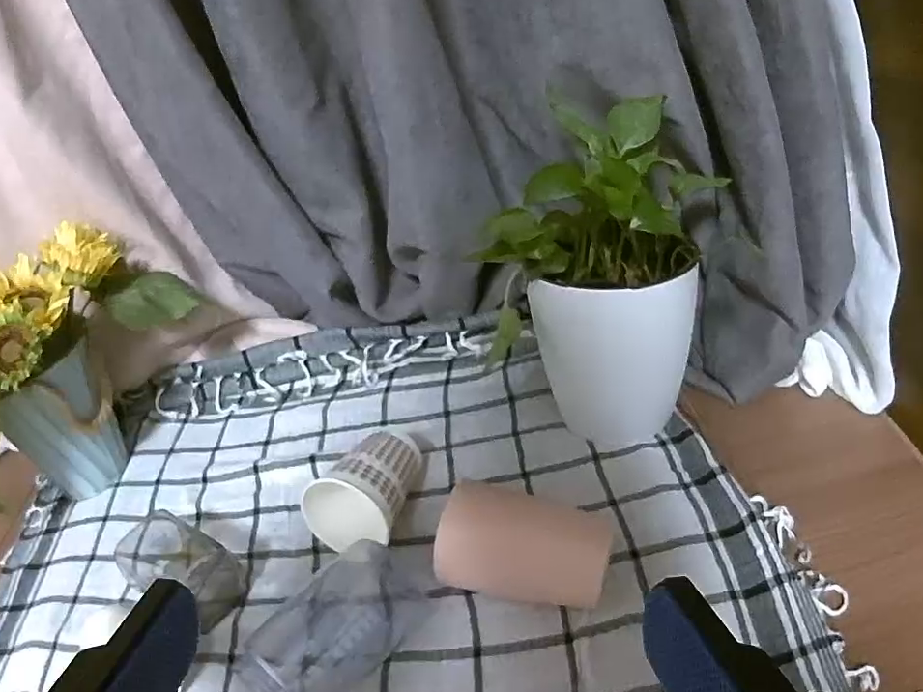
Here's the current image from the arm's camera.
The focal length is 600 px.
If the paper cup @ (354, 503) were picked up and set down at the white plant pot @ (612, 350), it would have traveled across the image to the right.
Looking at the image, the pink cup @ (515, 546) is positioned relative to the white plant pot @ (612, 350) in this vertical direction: down.
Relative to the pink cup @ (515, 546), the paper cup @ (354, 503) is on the left in the image.
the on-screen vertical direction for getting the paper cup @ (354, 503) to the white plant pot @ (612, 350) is up
